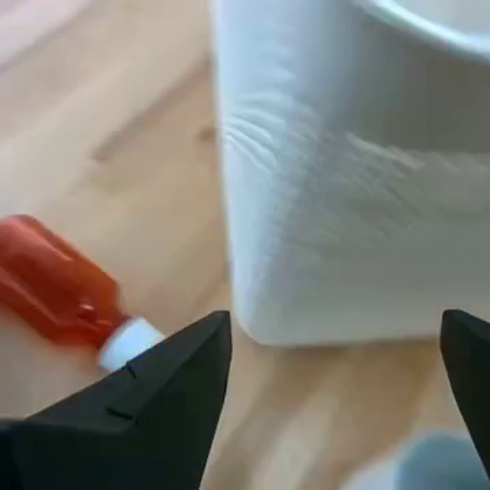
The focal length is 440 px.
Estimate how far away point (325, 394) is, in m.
0.250
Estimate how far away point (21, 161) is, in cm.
27.6
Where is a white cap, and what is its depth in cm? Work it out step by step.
Location: (128, 343)
Opposite edges: (100, 358), (151, 326)
Apparent size = sqrt((151 - 100)^2 + (358 - 326)^2) = 60 px
Actual size ≈ 2.8 cm
Distance = focal length * actual size / apparent size = 440 * 2.8 / 60 = 20.5 cm
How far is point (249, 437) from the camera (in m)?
0.229
